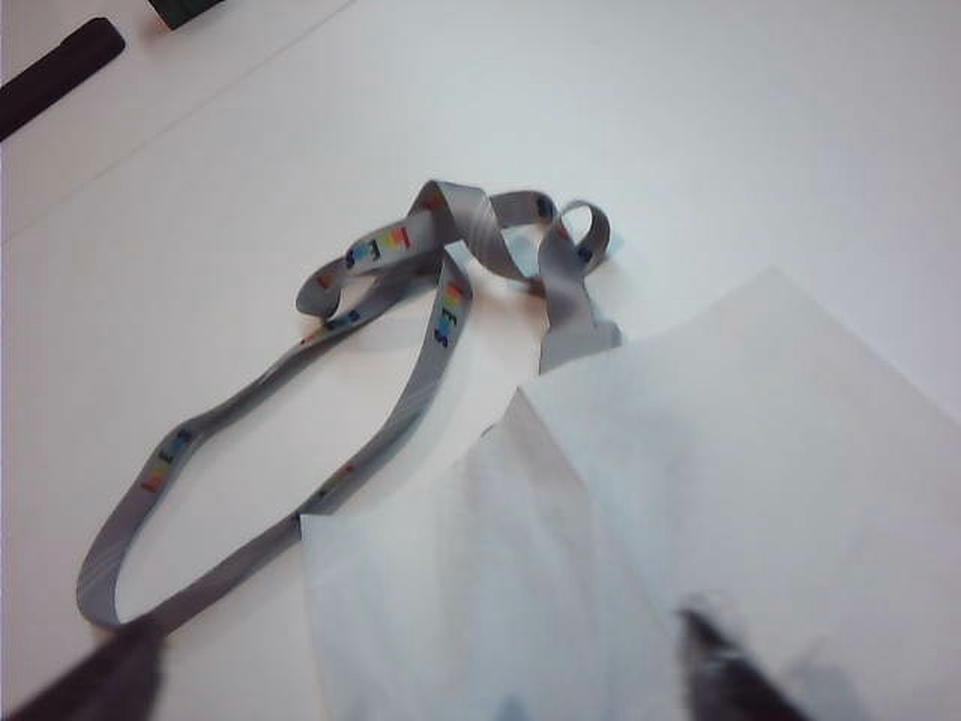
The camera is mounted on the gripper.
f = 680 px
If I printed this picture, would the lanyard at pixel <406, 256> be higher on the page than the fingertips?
Yes

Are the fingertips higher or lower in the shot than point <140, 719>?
Higher

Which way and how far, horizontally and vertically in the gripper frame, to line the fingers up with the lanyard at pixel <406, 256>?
2.7 cm to the left; 2.3 cm down

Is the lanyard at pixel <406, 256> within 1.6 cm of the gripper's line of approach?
No

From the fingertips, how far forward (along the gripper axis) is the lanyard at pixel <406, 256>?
About 18.4 cm

